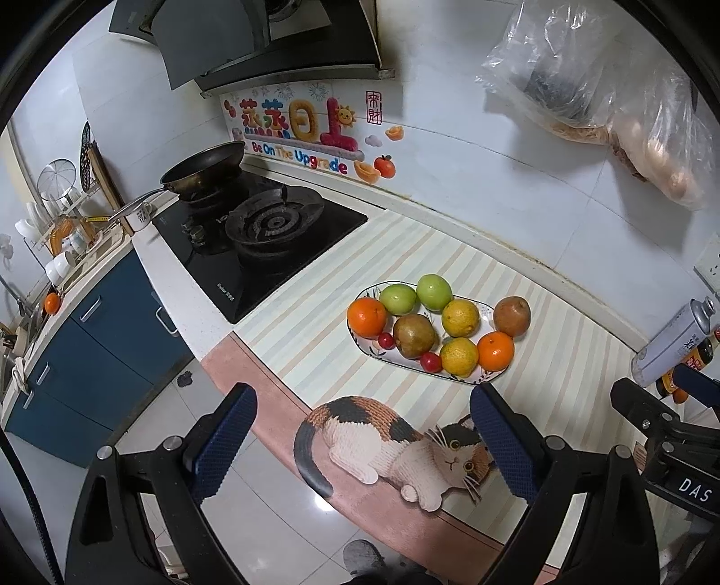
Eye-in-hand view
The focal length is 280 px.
Can you tell how far the point at [536, 307] is from the camera in mm? Digits only.
472
Say the depth of the point at [312, 420]. (in mm) Digits only.
373
How far back from the lens is the point at [463, 294] in mm? Digits only.
500
How much distance separates the camera from the point at [315, 496] in mm? Digits only.
901
I need to know: is the point at [447, 386] over 900mm from the camera? True or false?
false
how far between the point at [315, 496] and the point at [463, 294]
(in mm) Digits only.
955
